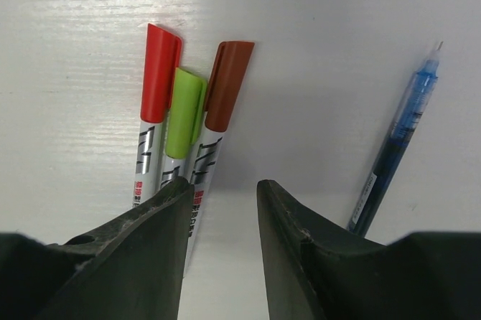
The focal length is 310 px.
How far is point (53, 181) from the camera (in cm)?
16.3
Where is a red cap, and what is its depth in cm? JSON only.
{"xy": [159, 72], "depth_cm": 13.3}
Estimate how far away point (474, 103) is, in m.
0.149
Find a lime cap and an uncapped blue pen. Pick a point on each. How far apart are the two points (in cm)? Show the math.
Lime cap: pixel (184, 113), depth ≈ 14.1 cm
Uncapped blue pen: pixel (397, 140), depth ≈ 14.9 cm
Gap in the image plane ≈ 10.3 cm
Depth gap = 14.9 - 14.1 = 0.8 cm
Straight-line distance = √(gap in the image plane² + depth gap²) = √(10.3² + 0.8²) = 10.3 cm
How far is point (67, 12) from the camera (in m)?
0.132
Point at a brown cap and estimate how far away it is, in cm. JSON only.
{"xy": [227, 83], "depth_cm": 13.6}
